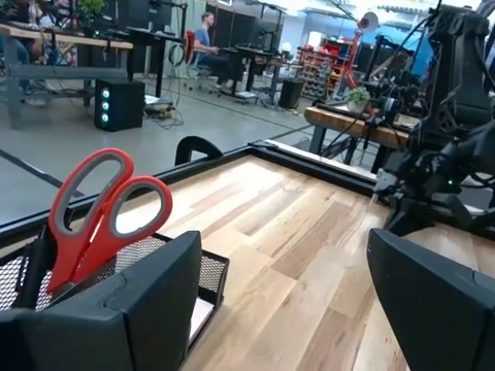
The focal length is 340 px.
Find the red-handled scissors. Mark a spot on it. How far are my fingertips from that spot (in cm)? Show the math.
Where the fingertips would meet: pixel (290, 246), depth ≈ 11.0 cm
Red-handled scissors: pixel (89, 245), depth ≈ 22.3 cm
Forward = object depth - fingertip depth = 22.3 - 11.0 = 11.3 cm
Right of the fingertips ≈ -12.5 cm
Down from the fingertips ≈ 2.0 cm
Total distance = √(forward² + right² + down²) = √(11.3² + (-12.5)² + 2.0²) = 17.0 cm
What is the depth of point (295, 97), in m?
5.536
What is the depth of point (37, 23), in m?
3.020
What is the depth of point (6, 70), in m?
2.882
